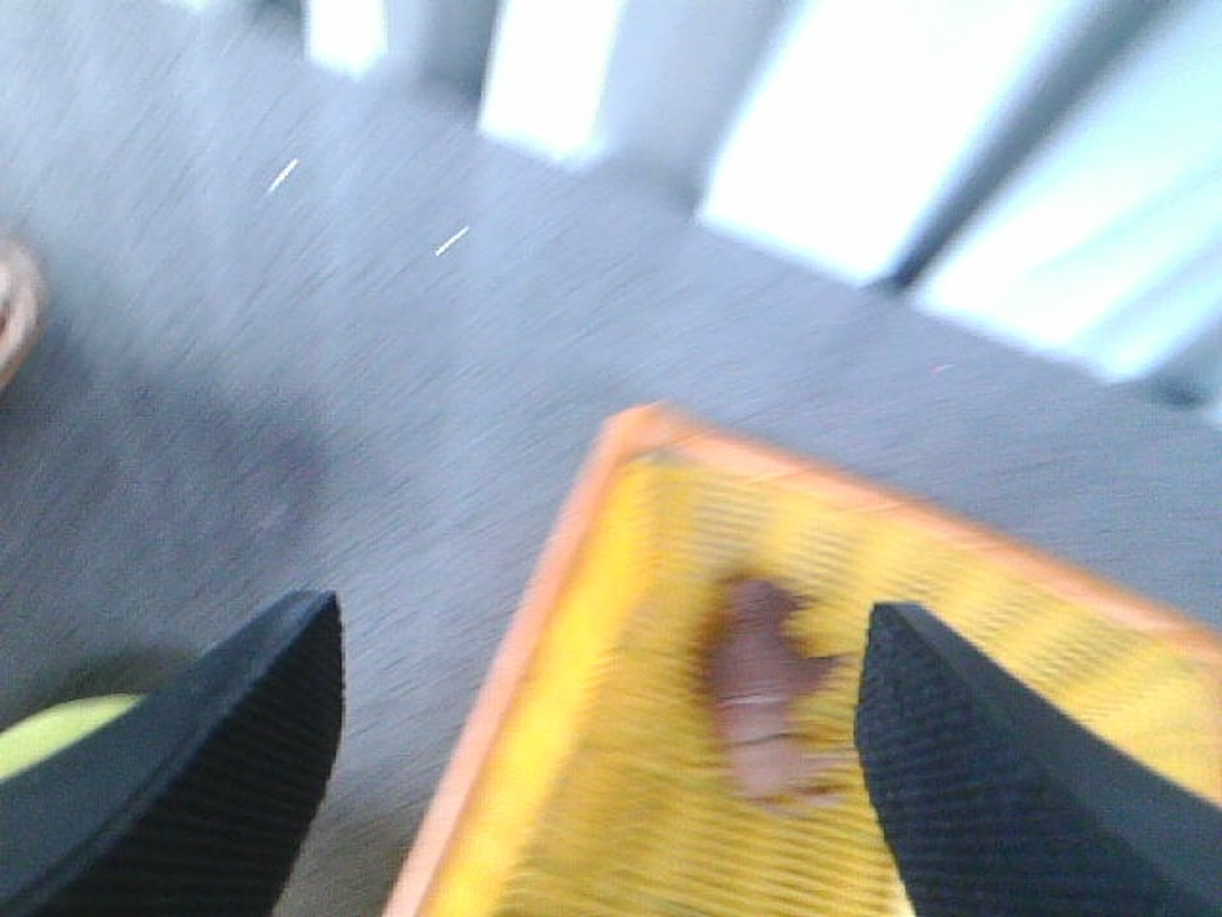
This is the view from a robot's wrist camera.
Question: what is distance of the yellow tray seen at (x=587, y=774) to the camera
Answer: about 36.1 centimeters

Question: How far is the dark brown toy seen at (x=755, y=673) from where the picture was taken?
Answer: about 36.7 centimeters

